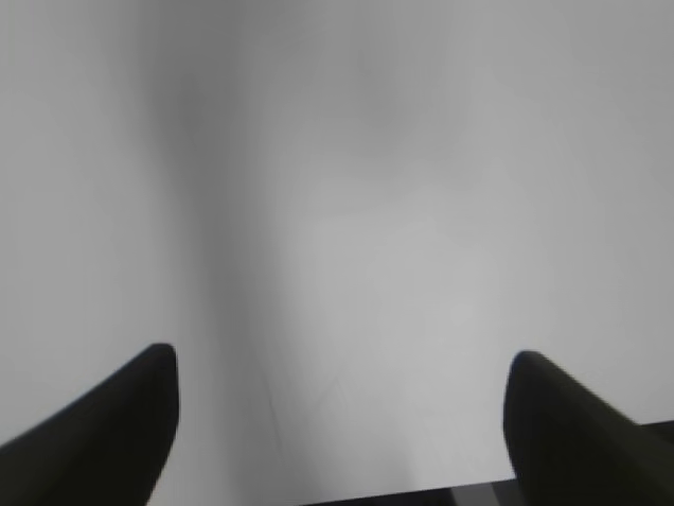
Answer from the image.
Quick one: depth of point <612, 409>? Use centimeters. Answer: 9.3
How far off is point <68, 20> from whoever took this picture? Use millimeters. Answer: 312
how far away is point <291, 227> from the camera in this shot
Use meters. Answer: 0.313
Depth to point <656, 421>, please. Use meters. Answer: 0.294
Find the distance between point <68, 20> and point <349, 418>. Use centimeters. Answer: 29.6
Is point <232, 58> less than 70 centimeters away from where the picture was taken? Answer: Yes.
